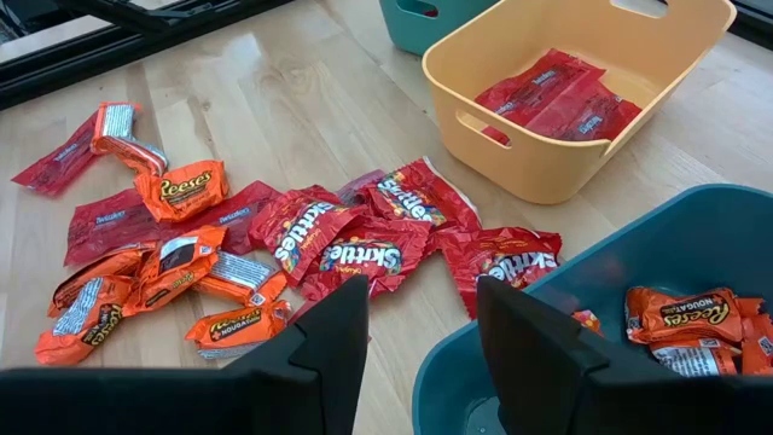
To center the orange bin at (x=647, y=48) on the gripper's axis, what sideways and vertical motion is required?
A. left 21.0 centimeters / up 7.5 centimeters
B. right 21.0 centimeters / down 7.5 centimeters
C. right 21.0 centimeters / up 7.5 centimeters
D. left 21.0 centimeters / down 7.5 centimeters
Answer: C
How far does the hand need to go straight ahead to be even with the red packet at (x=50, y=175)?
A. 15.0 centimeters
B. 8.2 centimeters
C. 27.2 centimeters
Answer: C
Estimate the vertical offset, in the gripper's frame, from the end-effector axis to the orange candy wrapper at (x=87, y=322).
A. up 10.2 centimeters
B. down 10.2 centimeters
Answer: B
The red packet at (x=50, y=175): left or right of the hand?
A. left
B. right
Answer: A
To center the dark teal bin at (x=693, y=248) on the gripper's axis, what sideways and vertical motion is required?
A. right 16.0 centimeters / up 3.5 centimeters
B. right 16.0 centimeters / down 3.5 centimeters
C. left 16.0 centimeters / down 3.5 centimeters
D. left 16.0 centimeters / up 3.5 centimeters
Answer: B
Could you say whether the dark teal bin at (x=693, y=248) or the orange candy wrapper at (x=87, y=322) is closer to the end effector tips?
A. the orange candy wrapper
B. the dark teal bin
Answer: B
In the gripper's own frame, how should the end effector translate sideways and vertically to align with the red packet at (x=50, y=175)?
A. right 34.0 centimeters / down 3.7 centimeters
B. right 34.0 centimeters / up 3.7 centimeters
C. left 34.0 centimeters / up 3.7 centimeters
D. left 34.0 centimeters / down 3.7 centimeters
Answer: D
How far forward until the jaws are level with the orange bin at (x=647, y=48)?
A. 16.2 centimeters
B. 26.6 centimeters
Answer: B
